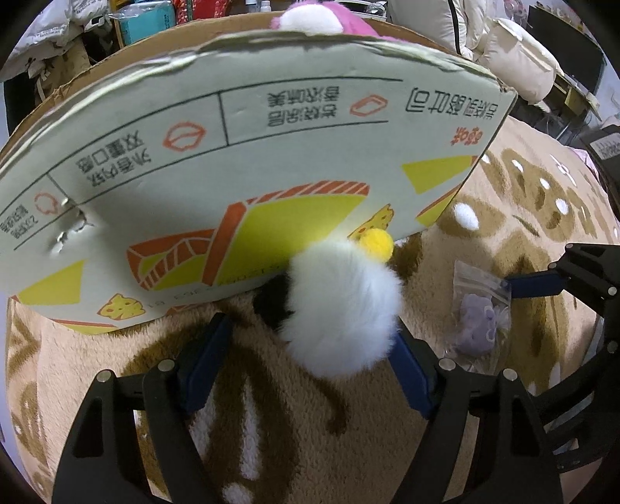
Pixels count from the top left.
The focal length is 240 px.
**Question:** How much distance separates the camera from the yellow pompom (centimeters)? A rough figure will do. Just the number.
**Answer:** 10

**Question:** Find the real distance, not the image one, between the yellow pompom at (378, 242) and the cardboard box at (166, 182). In centimeters, please. A rough figure will do. Just the number.
**Answer:** 8

**Question:** Could you estimate how far the cardboard box at (166, 182) is from the camera (centimeters)? A rough figure will do. Just the number.
**Answer:** 4

